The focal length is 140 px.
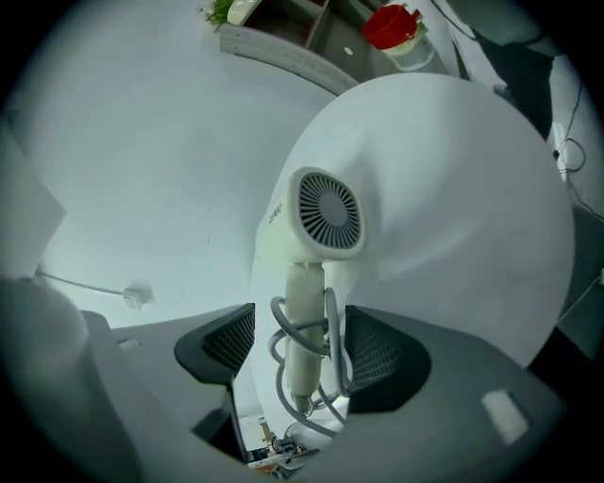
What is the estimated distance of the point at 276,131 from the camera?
0.397 meters

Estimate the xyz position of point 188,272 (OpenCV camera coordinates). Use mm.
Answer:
(-446, 125, 463)

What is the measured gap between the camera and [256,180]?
0.443m

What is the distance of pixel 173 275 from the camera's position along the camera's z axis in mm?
440

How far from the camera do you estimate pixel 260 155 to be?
0.412 metres

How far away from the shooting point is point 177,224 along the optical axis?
388mm

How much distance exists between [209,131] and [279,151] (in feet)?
0.755

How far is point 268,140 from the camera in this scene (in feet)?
1.314

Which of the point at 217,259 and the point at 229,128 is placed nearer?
the point at 229,128

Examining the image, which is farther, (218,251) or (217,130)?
(218,251)

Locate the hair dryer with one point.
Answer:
[315,222]

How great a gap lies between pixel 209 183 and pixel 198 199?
0.062 m

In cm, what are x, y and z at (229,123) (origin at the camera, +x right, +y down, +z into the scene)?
(-22.0, -35.4, 33.1)

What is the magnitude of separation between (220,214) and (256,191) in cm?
14.5

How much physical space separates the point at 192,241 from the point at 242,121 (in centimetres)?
43.3

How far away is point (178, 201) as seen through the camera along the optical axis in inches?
14.31

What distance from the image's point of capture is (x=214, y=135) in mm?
330
